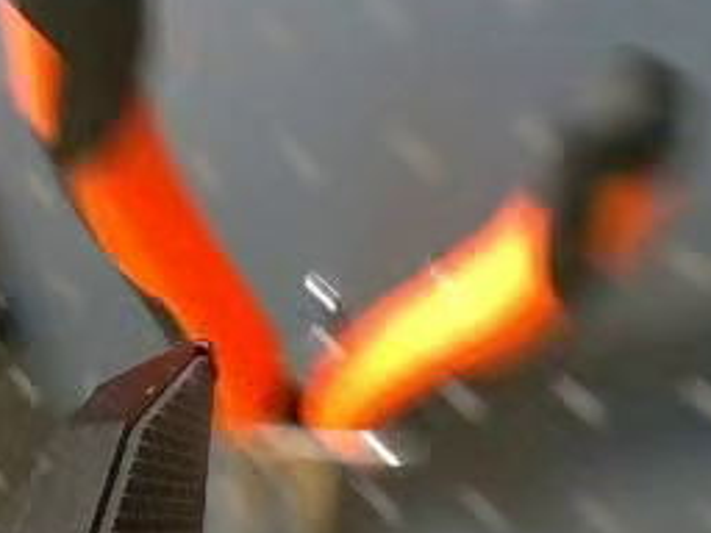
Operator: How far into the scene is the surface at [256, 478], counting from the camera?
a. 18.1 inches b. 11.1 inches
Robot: b.
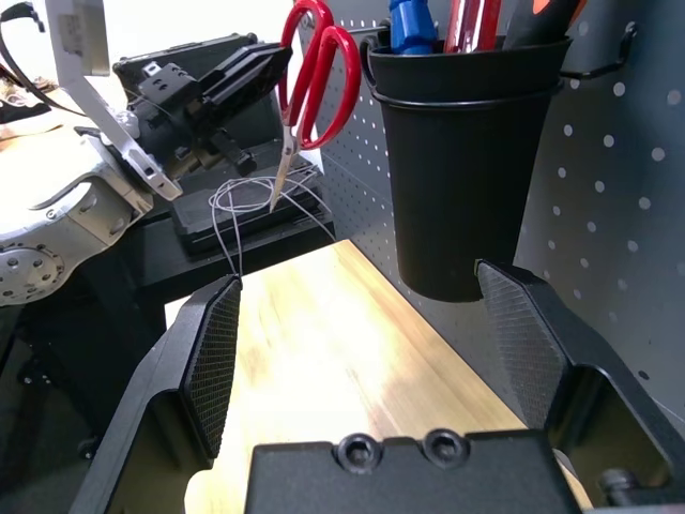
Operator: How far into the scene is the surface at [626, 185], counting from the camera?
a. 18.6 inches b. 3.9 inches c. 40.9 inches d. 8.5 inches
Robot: d.
